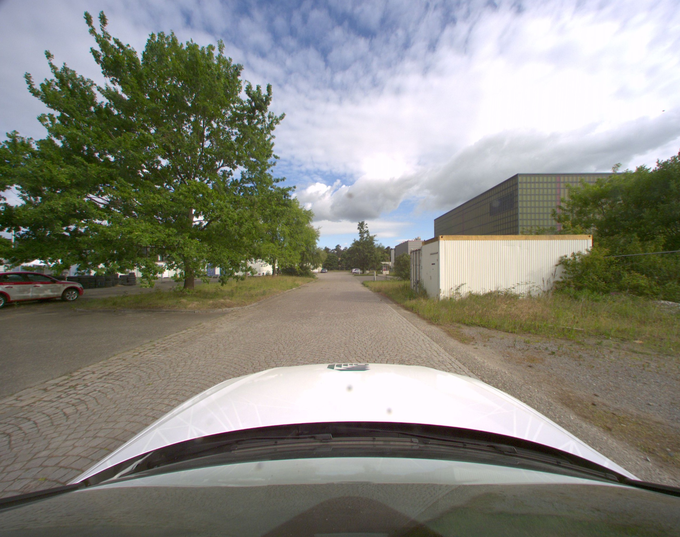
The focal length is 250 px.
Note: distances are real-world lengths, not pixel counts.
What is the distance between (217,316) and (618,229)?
61.4ft

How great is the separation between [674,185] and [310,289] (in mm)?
19527

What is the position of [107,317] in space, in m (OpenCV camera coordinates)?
(-7.54, 1.59, 8.09)

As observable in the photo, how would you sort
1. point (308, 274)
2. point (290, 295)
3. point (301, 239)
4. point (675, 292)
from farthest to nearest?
point (308, 274) → point (301, 239) → point (290, 295) → point (675, 292)

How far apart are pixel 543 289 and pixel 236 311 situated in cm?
1202

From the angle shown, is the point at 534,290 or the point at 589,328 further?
the point at 534,290

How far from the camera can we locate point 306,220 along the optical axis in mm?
29079

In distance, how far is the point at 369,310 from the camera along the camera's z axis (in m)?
9.07

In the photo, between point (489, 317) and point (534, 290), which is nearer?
point (489, 317)

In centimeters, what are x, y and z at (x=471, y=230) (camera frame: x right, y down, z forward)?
(1674, -484, 3370)

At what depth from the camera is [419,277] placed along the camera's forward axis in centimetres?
1326

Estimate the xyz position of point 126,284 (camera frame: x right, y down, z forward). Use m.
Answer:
(-19.75, 1.55, 23.03)

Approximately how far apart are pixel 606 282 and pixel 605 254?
6.42ft

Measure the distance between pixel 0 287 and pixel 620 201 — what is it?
27981 mm

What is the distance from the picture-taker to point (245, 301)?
11.2 meters

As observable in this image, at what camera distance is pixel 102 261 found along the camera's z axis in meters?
8.84

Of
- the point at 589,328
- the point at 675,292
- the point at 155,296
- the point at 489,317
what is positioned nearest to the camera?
the point at 589,328

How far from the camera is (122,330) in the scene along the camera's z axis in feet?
20.9

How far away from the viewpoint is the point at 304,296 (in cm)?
1420

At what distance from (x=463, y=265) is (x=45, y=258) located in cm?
1528

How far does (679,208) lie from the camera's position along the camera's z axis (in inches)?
403

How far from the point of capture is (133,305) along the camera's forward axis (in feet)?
32.3

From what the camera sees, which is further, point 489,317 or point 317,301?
point 317,301
